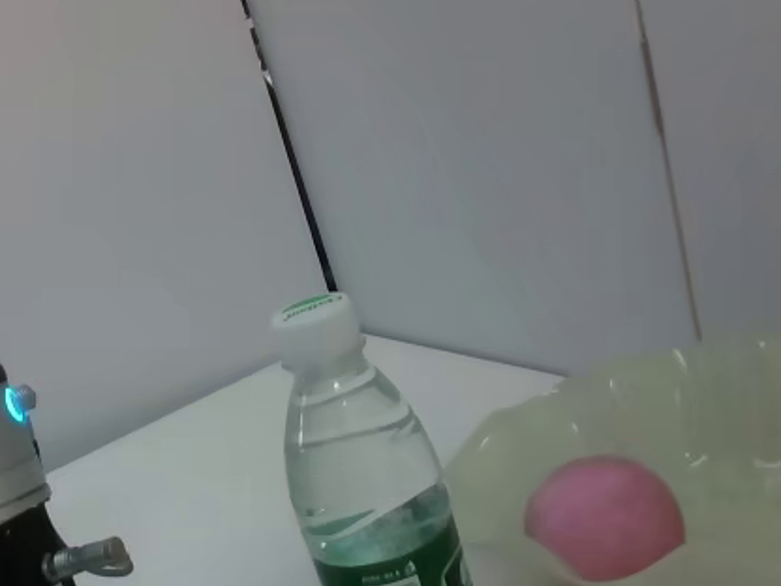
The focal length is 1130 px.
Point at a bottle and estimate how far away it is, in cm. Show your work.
Location: (365, 476)
Opposite edges: (302, 535), (445, 487)
Span in pixels = √((445 - 302)² + (535 - 487)²) = 151 px
Real span ≈ 5.8 cm
Depth = focal length × real span / span in pixels = 1130 × 5.8 / 151 = 43.4 cm
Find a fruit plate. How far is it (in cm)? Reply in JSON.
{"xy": [719, 417], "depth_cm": 56.9}
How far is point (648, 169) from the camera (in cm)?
59.9
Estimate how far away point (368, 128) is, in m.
0.822
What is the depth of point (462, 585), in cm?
45.2
